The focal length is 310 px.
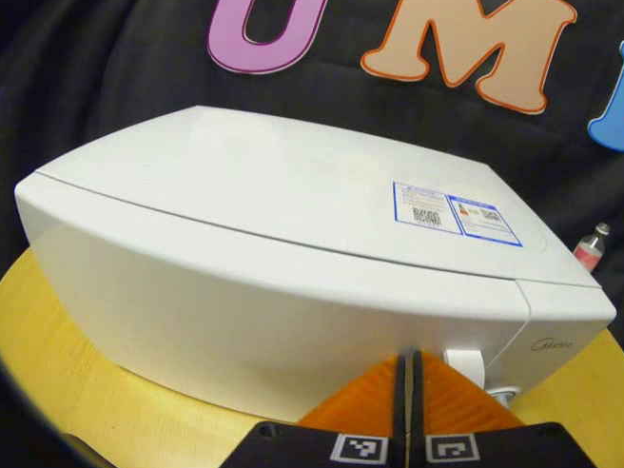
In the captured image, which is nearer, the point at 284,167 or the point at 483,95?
the point at 284,167

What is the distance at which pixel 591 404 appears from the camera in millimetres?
217

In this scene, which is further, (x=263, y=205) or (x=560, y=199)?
(x=560, y=199)

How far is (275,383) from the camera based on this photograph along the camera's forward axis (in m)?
0.172

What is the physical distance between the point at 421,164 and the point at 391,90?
0.972ft

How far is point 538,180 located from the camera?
46.6cm

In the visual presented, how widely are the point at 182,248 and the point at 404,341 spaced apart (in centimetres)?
10.7

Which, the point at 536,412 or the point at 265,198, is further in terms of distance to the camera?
the point at 536,412

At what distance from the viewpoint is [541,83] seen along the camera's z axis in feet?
1.169

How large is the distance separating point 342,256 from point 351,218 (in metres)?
0.035

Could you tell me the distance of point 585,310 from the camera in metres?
0.105

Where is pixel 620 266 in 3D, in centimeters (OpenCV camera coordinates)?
(79.5, 11.8, 48.8)

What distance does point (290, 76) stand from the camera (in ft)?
1.695

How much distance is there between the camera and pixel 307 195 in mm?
174

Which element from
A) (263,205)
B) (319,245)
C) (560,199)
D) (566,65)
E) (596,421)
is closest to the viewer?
(319,245)

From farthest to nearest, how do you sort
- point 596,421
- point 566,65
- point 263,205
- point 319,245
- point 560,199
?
point 560,199 > point 566,65 > point 596,421 > point 263,205 > point 319,245

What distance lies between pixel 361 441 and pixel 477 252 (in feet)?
0.399

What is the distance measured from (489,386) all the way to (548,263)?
3.98 inches

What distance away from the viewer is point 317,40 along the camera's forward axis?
0.459 meters

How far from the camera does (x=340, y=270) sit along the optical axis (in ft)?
0.404

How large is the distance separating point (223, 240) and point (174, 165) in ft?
0.310

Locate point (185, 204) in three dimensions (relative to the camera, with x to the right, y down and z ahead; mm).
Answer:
(-67, -16, 149)

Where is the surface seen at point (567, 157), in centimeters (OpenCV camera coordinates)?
(48.1, -17.2, 41.5)
